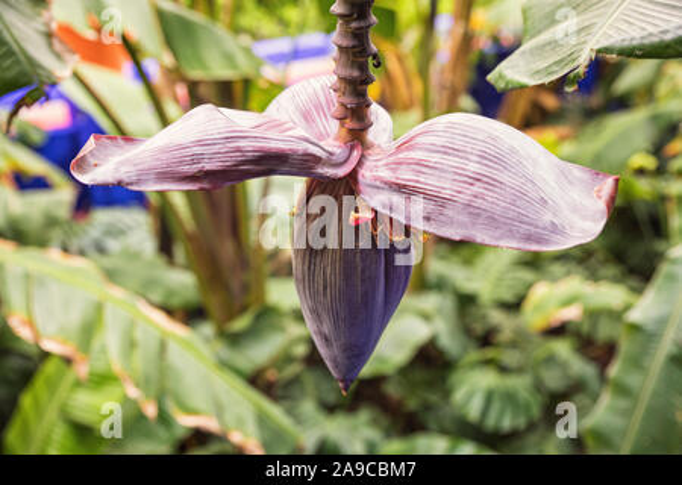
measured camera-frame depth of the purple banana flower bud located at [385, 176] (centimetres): 57.0
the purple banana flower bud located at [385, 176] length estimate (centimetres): 39.0
